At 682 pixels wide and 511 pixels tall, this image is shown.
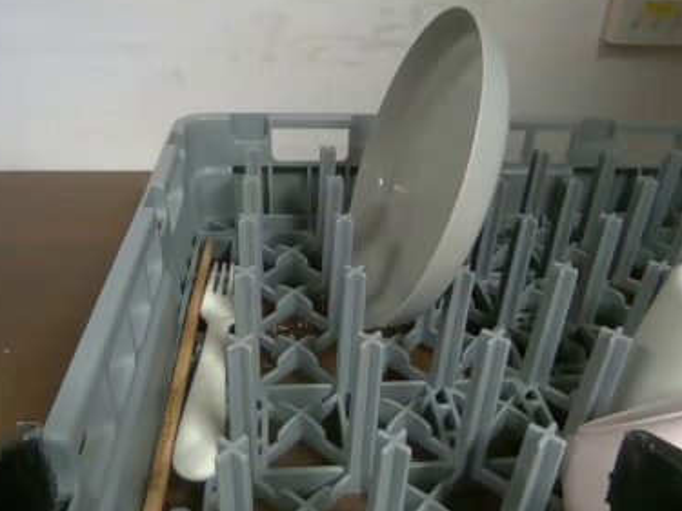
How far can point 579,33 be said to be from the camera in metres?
0.58

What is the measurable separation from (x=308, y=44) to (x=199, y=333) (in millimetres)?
328

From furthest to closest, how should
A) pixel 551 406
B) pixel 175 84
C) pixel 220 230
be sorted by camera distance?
pixel 175 84
pixel 220 230
pixel 551 406

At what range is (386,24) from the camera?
0.56m

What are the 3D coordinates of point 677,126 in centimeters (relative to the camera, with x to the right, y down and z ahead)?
(28.3, -10.9, 49.5)

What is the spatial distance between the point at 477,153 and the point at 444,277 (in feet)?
0.20

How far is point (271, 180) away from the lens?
0.49 meters

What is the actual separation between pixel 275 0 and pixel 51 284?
31.8 centimetres

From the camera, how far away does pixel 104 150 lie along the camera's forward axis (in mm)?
592

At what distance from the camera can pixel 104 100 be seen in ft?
1.86

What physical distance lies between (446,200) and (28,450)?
0.872ft

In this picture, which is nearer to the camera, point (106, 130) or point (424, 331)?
point (424, 331)

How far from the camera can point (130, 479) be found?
242 millimetres

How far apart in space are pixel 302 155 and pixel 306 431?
0.962ft

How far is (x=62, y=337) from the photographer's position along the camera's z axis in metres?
0.38

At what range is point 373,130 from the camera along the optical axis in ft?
1.40

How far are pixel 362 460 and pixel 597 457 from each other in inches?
4.45

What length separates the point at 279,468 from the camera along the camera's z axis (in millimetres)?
277

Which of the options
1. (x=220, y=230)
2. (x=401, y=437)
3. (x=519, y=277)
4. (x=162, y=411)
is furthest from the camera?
(x=220, y=230)

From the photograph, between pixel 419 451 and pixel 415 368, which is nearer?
pixel 419 451

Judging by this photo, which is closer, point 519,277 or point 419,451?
point 419,451

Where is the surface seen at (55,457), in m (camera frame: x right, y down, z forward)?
(-0.088, 0.062, 0.182)

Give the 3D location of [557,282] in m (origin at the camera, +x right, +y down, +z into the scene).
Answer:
(0.108, 0.014, 0.296)
